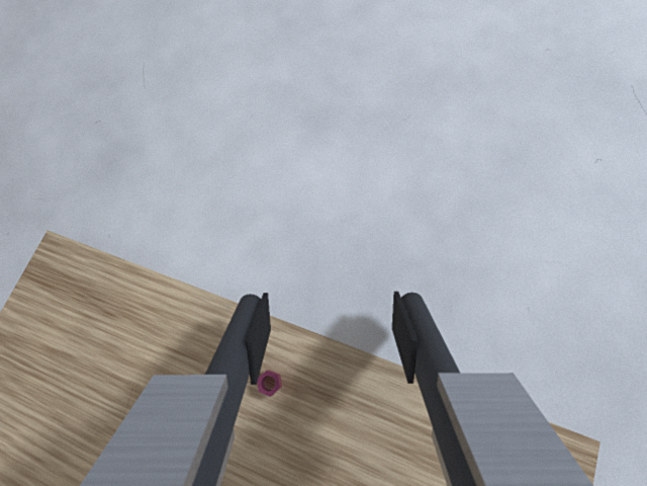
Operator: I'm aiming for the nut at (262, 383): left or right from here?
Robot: left
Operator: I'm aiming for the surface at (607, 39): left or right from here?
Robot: right
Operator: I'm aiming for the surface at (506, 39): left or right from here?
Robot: right
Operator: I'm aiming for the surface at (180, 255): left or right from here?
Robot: left
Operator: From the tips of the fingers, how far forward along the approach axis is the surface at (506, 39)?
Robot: approximately 95 millimeters
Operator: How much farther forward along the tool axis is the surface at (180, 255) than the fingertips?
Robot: approximately 40 millimeters
